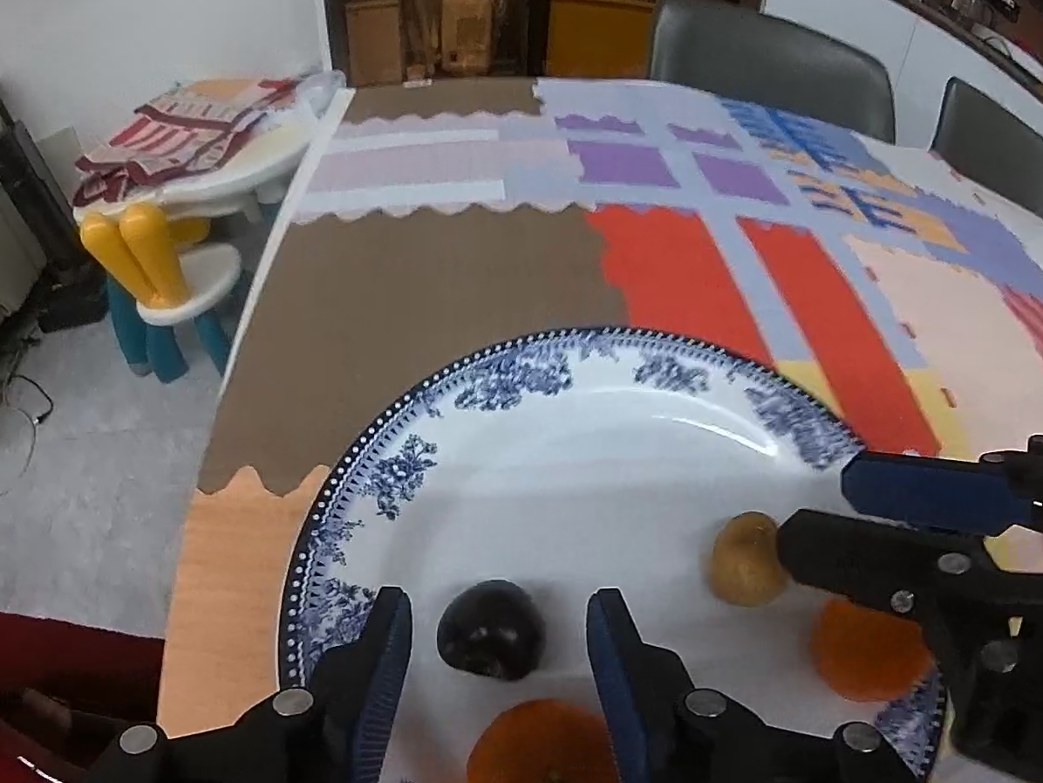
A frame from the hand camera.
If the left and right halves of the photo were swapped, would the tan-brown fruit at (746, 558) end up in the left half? yes
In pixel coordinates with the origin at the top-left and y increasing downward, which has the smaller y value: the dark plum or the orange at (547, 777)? the dark plum
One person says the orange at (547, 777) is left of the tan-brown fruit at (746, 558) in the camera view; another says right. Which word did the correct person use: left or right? left
